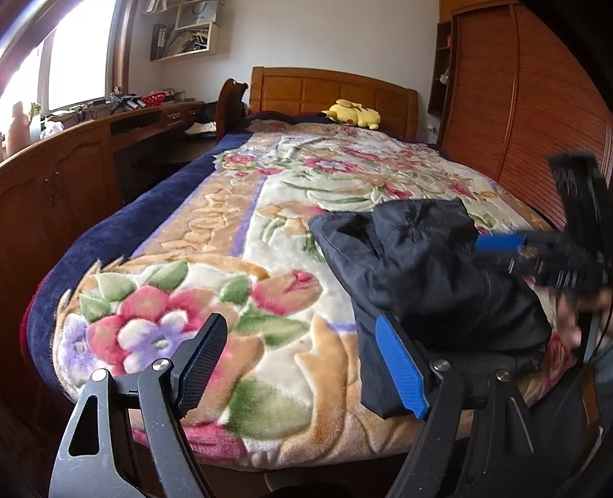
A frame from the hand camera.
Q: Give an estimate of the distance between the surface at 195,228 and the surface at 238,175. (in mm) Digits only.
A: 275
Q: The surface at 475,205 — depth (mm)? Digits only.
A: 639
Q: The surface at 115,285 and the surface at 238,175: how much farther off is the second one (mm)? Digits only.
A: 359
Q: Can you tell how much farther the camera is from the surface at 488,143 than from the surface at 250,322 (mm)? Digits only.
A: 738
